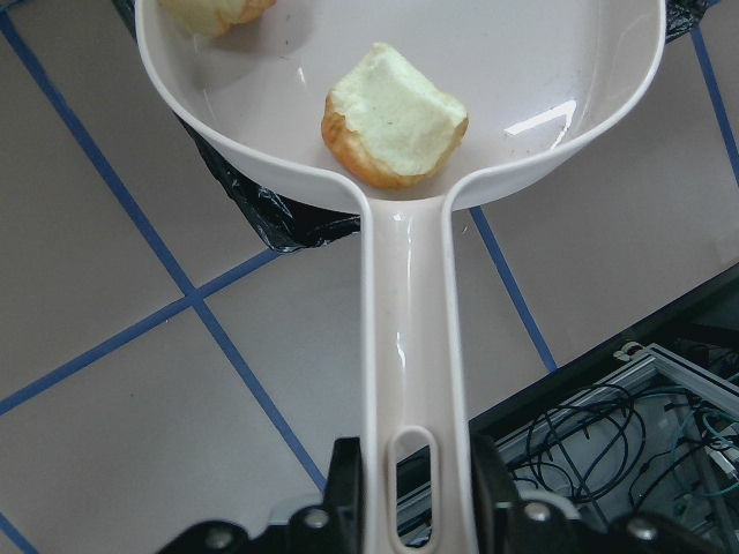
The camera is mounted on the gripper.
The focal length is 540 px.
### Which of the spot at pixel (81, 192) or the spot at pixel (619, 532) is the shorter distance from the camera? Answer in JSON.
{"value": "spot at pixel (619, 532)"}

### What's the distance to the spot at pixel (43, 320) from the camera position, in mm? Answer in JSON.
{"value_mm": 422}

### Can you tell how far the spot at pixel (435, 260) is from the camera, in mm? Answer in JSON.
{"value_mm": 162}

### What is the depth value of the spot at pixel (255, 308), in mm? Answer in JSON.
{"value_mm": 449}

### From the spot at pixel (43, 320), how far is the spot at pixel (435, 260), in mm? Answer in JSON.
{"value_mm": 382}

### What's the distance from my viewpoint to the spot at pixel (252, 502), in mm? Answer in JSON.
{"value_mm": 494}

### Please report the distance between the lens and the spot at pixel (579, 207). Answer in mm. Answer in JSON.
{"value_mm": 474}

